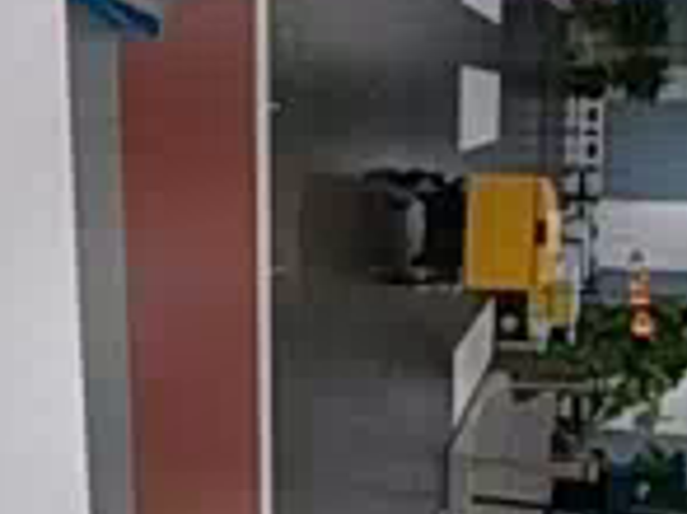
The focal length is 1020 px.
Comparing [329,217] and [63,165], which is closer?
[63,165]

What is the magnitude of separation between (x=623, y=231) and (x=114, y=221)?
12.662 meters

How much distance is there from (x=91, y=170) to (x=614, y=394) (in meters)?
7.643

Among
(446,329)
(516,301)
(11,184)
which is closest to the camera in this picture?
(11,184)

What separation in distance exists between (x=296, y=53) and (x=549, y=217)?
5.766ft

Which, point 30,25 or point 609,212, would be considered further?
point 609,212

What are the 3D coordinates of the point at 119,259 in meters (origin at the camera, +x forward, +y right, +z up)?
(2.297, -0.510, -0.006)

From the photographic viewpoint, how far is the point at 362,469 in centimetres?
461.3

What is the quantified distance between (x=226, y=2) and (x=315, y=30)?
860 mm

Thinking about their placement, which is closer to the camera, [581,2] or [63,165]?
[63,165]

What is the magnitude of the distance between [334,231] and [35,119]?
11.769 ft

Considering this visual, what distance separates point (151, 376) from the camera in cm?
256.3

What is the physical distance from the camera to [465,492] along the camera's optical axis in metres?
6.857

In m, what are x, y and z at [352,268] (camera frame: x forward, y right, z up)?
(4.315, 0.037, -0.050)

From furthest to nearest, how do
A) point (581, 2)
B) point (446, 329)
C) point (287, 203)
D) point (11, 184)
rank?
point (581, 2) > point (446, 329) > point (287, 203) > point (11, 184)

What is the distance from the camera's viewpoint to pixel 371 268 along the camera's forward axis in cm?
460.4

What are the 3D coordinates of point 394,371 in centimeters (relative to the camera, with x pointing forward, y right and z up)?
(516.3, 25.9, -58.4)

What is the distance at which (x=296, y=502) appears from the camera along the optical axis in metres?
3.710

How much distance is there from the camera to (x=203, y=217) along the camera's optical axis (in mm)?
2797

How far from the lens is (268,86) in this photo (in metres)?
3.249

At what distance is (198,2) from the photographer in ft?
8.774

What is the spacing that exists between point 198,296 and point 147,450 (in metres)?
0.461

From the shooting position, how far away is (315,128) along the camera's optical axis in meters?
3.744
